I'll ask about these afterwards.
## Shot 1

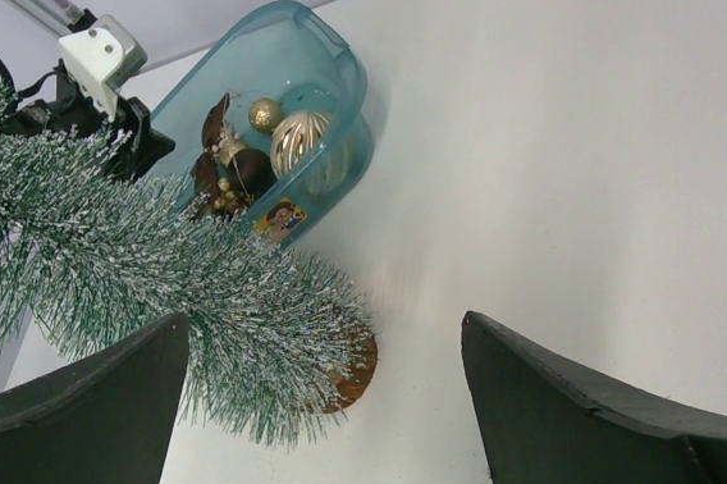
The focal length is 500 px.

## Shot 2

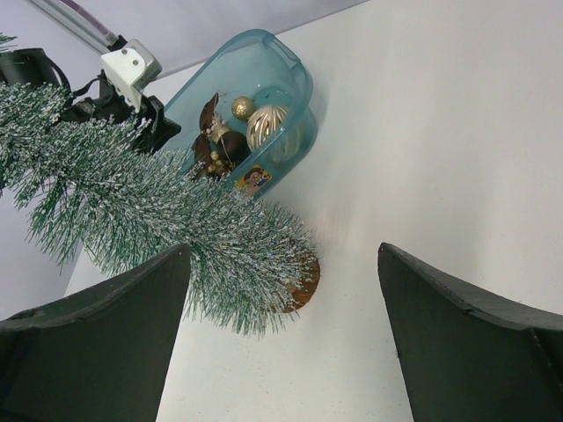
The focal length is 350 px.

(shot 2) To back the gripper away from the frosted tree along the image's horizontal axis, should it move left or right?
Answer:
right
